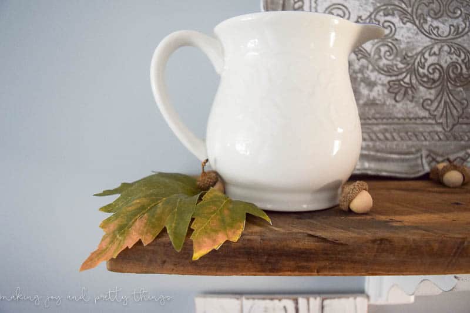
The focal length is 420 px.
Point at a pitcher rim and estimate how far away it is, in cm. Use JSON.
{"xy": [281, 13], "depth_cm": 31.7}
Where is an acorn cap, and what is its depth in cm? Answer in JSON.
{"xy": [351, 193], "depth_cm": 33.9}
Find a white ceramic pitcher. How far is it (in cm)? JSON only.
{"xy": [275, 106], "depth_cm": 31.7}
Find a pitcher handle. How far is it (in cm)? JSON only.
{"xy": [161, 83], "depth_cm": 37.1}
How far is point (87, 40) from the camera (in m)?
0.508
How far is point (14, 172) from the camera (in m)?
0.523
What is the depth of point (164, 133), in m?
0.519
